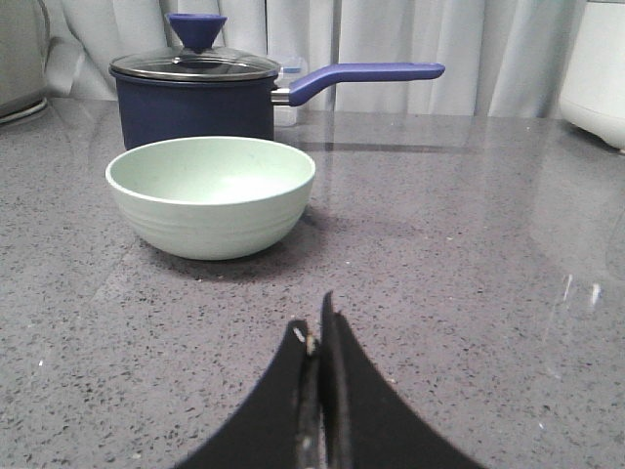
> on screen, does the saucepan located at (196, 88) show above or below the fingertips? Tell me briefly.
In the photo, the saucepan located at (196, 88) is above the fingertips.
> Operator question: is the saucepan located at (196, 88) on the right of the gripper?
No.
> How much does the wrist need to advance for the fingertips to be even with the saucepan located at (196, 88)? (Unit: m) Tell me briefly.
The approach-axis offset between the TCP and the saucepan located at (196, 88) is 0.346 meters.
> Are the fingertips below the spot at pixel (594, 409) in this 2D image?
No.
